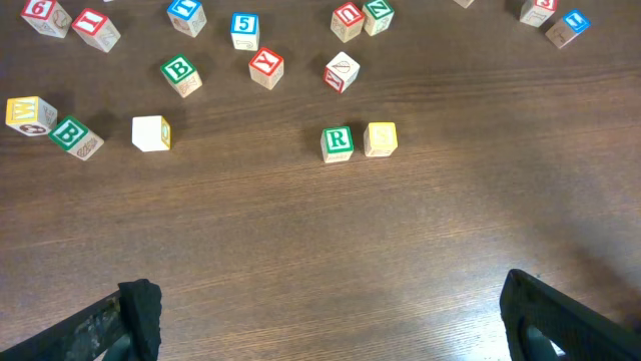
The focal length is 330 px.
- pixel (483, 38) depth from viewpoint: 45.4 cm
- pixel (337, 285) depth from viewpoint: 34.7 cm
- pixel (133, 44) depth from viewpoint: 40.1 cm
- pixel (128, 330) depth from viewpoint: 8.1 cm
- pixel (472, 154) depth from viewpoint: 40.3 cm
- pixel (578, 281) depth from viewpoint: 37.3 cm
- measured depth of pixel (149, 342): 8.7 cm
